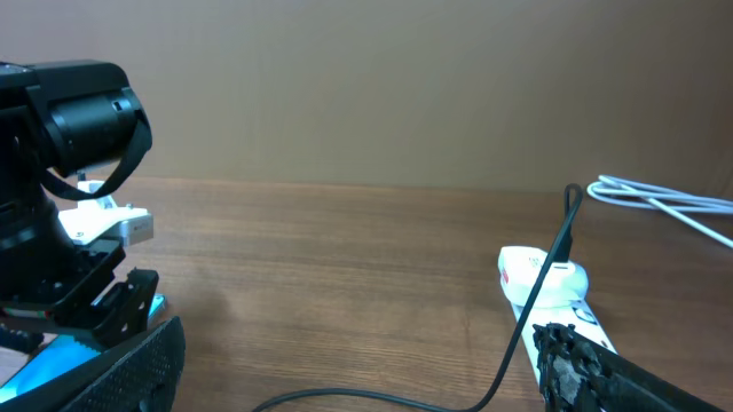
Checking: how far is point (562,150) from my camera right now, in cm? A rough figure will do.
Point (562,150) sits about 58 centimeters away.
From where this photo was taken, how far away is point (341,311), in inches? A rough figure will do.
Roughly 14 inches.
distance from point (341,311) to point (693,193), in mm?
About 612 millimeters apart.
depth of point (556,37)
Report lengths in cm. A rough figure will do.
About 51 centimeters from the camera.
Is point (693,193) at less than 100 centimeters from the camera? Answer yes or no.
yes
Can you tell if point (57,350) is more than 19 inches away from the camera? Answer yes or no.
no
